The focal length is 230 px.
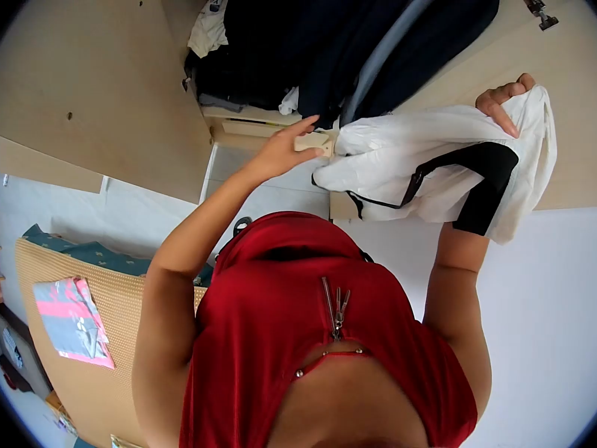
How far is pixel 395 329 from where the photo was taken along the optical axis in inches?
8.68

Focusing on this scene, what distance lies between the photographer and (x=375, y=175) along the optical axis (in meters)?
0.38

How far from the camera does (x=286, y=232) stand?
1.252 ft

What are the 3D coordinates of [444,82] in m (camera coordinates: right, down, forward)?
(0.388, -0.373, 0.432)

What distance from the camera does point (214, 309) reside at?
0.26m

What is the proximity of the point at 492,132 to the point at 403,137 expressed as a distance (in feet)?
0.42

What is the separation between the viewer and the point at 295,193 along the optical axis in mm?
1450

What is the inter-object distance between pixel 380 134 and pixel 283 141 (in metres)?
0.15

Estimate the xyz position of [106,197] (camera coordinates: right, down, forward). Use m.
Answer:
(-1.398, -0.164, 1.221)

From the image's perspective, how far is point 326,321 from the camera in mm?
231

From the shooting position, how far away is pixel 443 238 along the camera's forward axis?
1.114 ft

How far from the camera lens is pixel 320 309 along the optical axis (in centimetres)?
24.4

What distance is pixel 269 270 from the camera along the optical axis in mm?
305

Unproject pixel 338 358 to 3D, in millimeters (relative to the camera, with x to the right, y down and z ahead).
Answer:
(37, 130, 190)

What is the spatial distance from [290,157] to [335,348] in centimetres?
28.0
